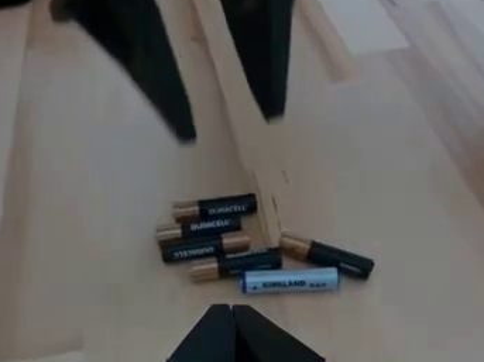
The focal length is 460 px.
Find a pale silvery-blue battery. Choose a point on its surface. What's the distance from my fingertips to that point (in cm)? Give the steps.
Where the fingertips would meet: at (227, 325), depth ≈ 10.9 cm
Pale silvery-blue battery: at (312, 279), depth ≈ 20.5 cm
Ahead = object depth − fingertip depth = 20.5 − 10.9 = 9.6 cm
Right of the fingertips ≈ 4.7 cm
Down from the fingertips ≈ -0.4 cm
Straight-line distance = √(ahead² + right² + down²) = √(9.6² + 4.7² + (-0.4)²) = 10.7 cm
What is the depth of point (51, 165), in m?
0.275
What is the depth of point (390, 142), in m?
0.261
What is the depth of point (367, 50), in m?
0.314
